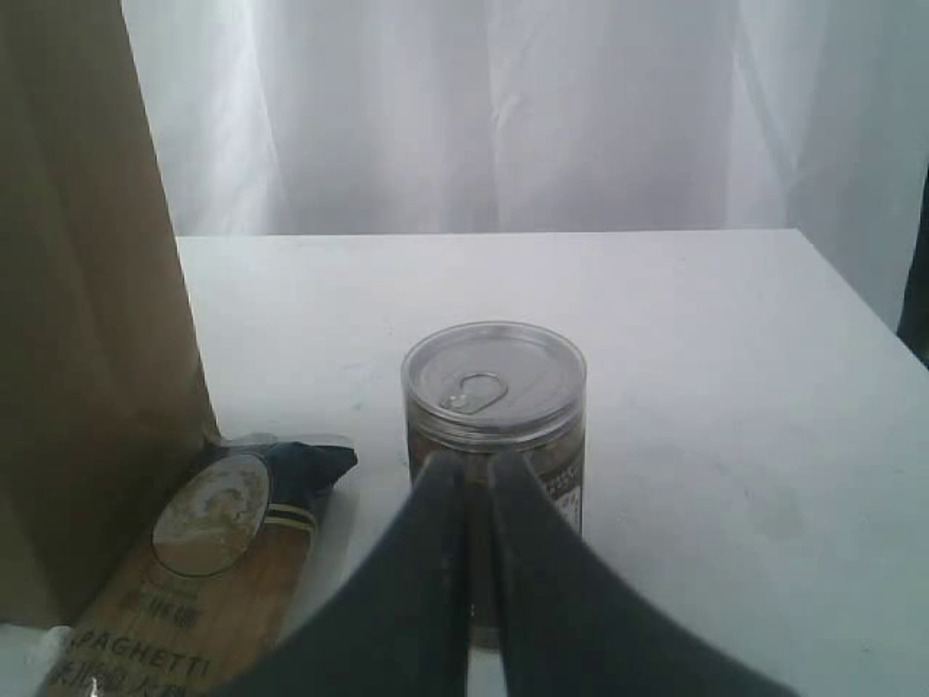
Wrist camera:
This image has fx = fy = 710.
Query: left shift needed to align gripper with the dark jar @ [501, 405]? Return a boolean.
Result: False
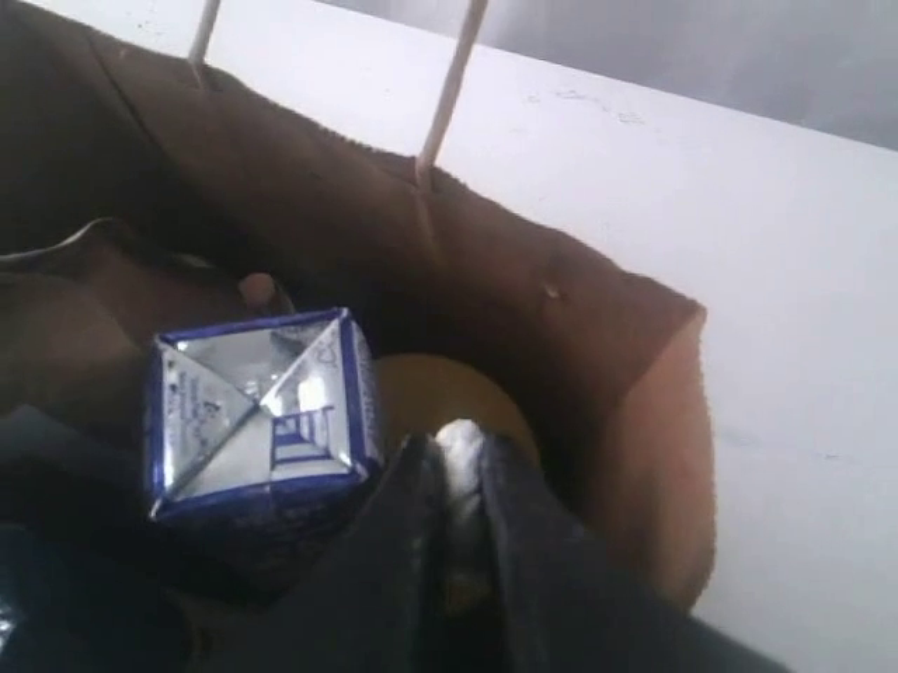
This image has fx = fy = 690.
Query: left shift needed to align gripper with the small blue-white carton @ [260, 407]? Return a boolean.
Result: True
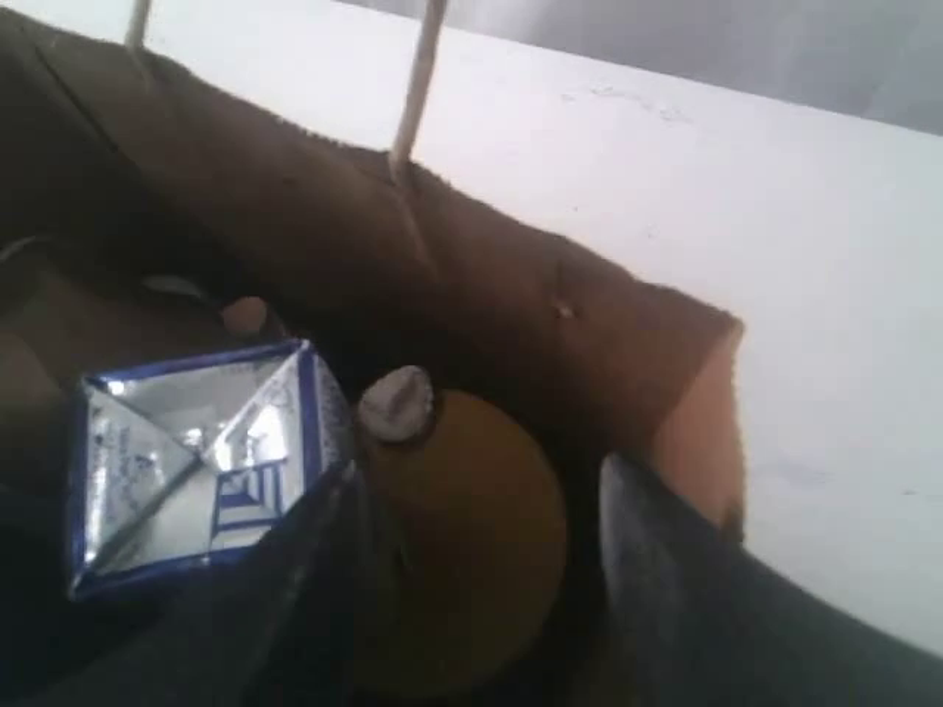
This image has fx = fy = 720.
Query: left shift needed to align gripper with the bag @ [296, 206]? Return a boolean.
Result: True
